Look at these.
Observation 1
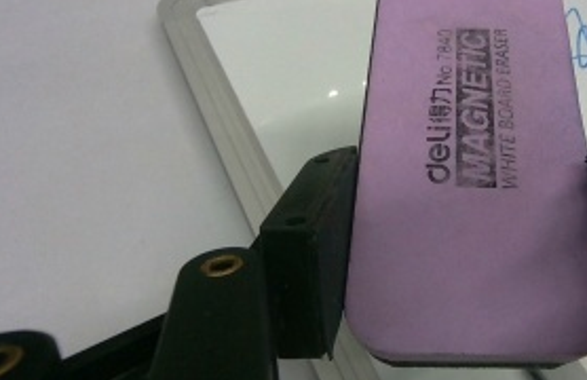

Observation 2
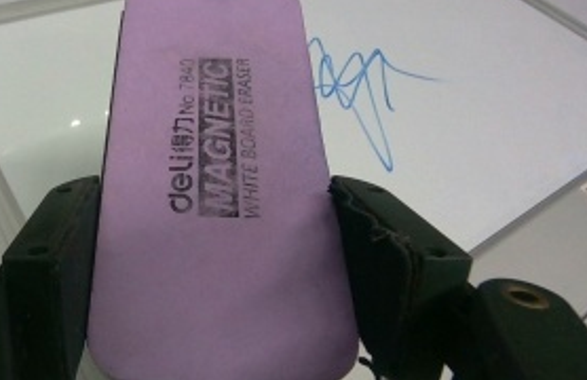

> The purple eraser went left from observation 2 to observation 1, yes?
no
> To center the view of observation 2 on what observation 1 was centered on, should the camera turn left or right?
left
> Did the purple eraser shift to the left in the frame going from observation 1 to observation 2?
yes
